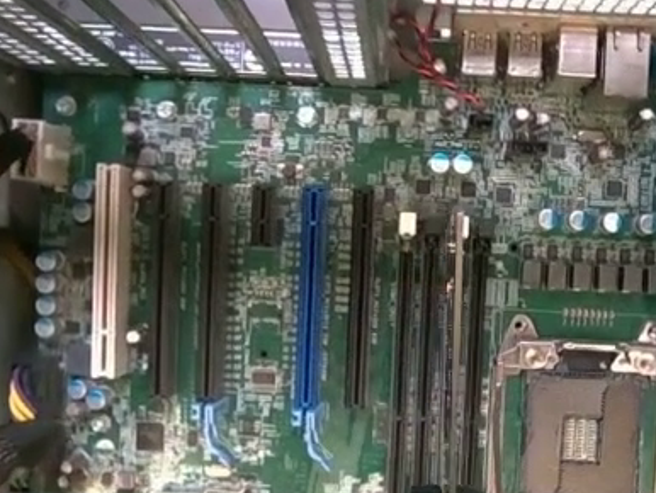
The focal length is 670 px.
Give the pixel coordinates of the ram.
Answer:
[461, 347]

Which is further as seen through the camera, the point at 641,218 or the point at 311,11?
the point at 641,218

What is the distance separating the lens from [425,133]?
0.280 meters

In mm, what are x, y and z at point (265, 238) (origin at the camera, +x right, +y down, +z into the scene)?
(-24, -3, 276)

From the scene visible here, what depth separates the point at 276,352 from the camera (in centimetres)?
28.3

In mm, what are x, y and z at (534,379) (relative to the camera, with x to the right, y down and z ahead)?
(86, 56, 269)

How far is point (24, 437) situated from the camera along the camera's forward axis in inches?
8.79

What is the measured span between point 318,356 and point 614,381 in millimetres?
125

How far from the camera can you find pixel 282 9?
207 mm

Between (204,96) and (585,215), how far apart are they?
0.540 ft

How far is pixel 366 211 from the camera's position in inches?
10.72

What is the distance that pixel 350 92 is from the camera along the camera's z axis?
284mm

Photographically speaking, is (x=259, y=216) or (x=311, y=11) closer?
(x=311, y=11)

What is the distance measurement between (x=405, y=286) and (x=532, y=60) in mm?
102

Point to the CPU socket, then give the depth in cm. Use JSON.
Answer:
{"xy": [576, 437], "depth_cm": 26.7}

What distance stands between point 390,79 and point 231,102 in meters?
0.066

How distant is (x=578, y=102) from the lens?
0.896 feet

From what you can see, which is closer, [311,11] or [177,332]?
[311,11]

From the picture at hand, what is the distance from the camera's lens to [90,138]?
11.55 inches
